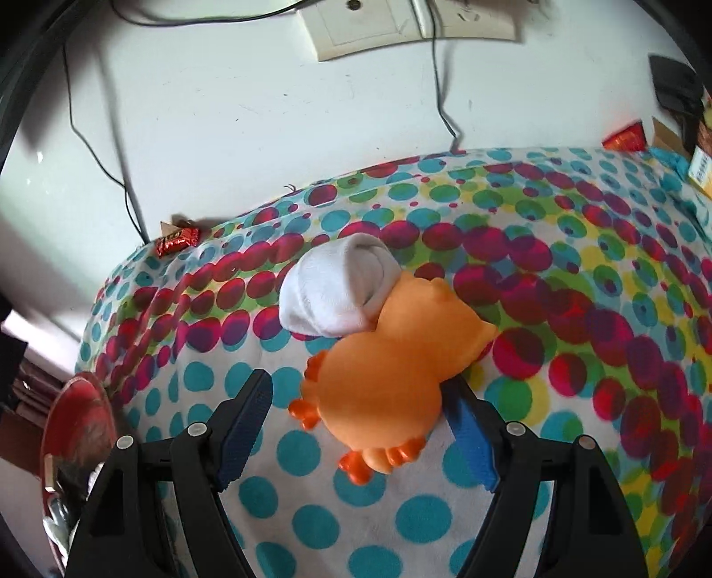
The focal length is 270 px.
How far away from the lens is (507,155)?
0.661 ft

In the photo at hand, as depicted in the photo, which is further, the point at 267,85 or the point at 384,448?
the point at 267,85

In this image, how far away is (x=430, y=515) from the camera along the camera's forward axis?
89 mm

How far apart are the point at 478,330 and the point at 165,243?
330 mm

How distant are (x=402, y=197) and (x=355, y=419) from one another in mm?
174

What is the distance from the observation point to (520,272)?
140mm

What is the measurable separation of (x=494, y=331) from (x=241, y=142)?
25.3 centimetres

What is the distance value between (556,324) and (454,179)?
0.473 ft

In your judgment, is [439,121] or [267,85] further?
[439,121]

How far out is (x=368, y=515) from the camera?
0.315 feet

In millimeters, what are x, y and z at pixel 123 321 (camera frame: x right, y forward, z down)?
(-252, 220, 21)

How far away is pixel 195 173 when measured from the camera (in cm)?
22.7

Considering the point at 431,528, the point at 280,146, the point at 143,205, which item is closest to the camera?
the point at 431,528

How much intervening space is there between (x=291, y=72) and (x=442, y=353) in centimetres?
23.1

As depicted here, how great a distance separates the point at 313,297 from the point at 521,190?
0.184 meters

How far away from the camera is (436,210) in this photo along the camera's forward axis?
0.611 feet

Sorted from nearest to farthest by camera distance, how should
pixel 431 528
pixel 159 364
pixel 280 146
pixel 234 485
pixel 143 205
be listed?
pixel 431 528 → pixel 234 485 → pixel 159 364 → pixel 280 146 → pixel 143 205

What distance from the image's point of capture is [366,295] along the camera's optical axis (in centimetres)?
11.0

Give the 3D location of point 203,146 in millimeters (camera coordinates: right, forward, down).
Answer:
(-147, 205, -150)

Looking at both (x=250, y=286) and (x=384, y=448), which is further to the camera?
(x=250, y=286)

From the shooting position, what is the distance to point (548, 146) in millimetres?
201

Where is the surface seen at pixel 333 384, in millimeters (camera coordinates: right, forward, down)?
(-8, 95, 30)

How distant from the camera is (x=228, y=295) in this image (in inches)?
7.95
